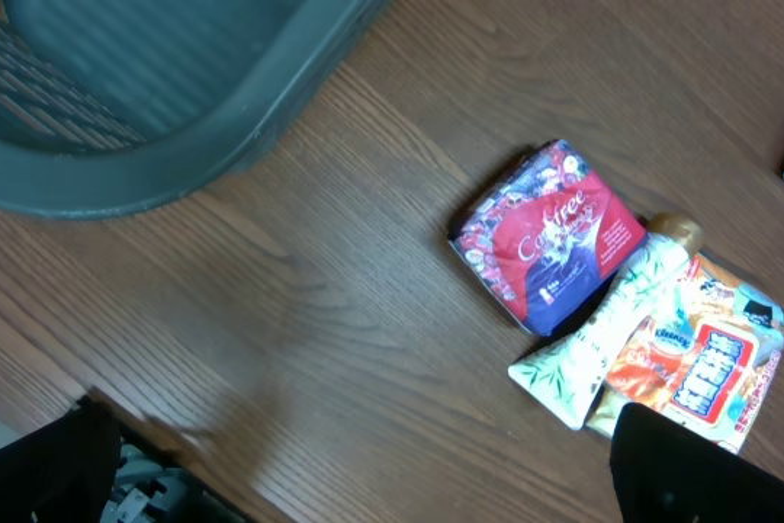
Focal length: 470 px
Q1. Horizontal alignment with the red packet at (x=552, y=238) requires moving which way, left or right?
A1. Right

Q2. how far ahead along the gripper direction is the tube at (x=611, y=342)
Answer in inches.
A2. 10.4 inches

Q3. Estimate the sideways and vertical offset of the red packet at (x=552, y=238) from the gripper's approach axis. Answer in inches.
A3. 6.2 inches right and 3.1 inches down

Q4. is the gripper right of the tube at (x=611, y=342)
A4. No

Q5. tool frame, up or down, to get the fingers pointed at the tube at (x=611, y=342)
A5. Down

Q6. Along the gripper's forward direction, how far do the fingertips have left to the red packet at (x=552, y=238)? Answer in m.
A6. 0.283 metres

